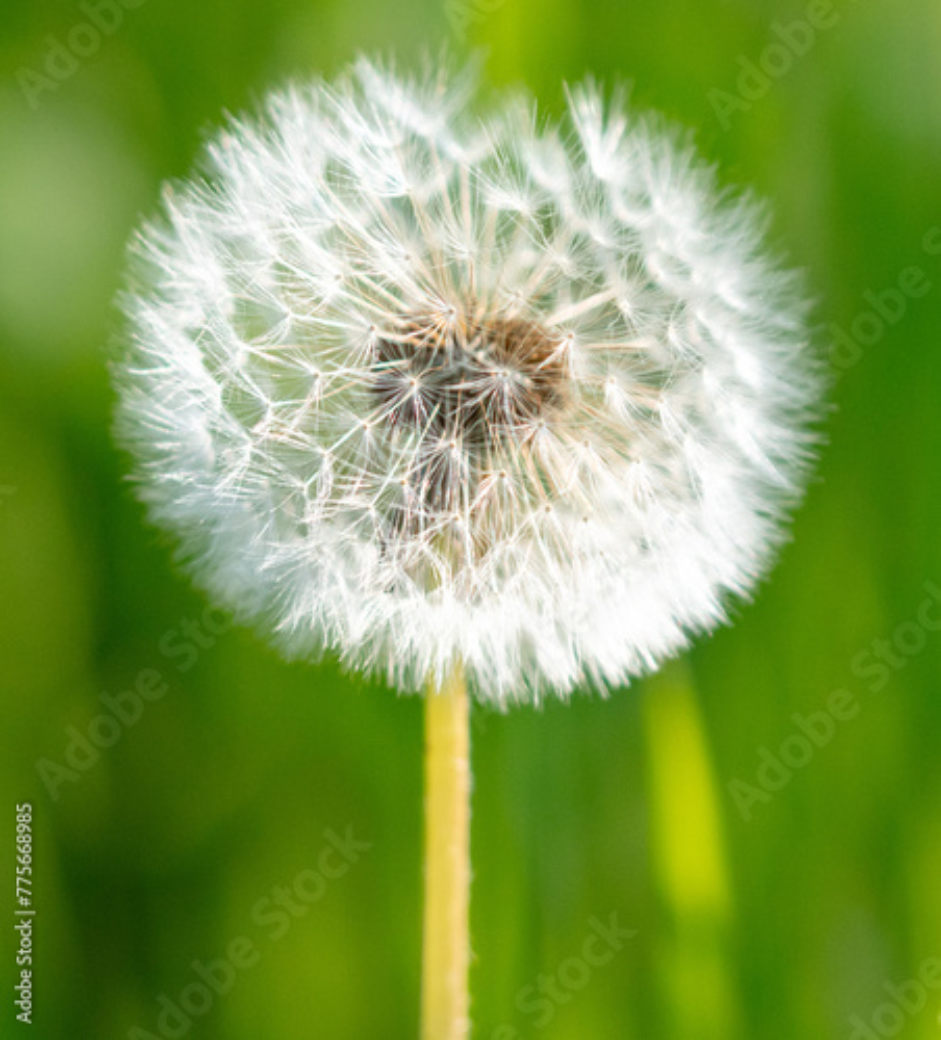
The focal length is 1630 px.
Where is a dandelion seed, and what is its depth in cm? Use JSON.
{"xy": [467, 385], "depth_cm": 9.9}
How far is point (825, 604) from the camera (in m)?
0.132
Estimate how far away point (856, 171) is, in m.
0.135
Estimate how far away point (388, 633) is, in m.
0.102
